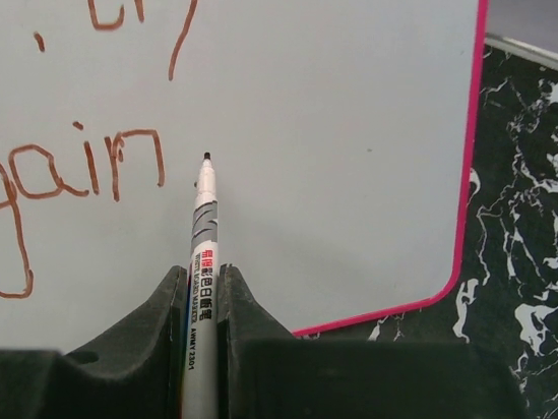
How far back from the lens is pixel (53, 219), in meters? about 0.235 m
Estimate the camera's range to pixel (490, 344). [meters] about 0.354 m
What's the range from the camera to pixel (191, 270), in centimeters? about 14.3 cm
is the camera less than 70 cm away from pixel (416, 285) yes
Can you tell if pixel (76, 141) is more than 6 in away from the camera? yes
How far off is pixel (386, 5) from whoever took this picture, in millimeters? about 220 mm
